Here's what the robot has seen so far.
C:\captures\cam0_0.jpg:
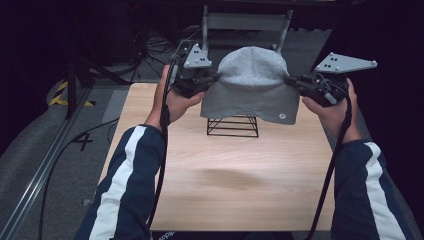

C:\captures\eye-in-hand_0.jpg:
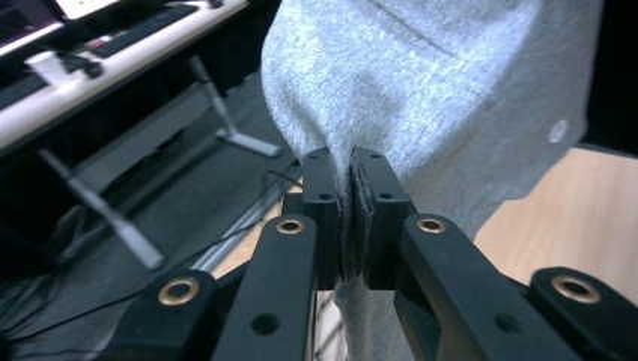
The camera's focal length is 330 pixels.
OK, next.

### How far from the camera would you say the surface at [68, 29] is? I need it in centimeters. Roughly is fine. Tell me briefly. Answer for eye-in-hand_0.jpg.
Approximately 122 cm.

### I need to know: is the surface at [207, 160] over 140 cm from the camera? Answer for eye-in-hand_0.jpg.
Yes.

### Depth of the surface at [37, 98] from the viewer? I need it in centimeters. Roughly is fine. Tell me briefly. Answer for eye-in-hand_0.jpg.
Approximately 98 cm.

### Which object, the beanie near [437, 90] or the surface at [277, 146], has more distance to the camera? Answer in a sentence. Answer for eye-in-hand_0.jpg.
It would be the surface at [277, 146].

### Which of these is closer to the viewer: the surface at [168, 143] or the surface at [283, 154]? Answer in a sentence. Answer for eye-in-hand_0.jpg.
That's the surface at [283, 154].

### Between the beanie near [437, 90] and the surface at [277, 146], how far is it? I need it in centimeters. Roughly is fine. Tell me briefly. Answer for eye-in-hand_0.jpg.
Approximately 161 cm.

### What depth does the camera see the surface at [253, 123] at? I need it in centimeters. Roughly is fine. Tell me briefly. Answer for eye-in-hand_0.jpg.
196 cm or so.

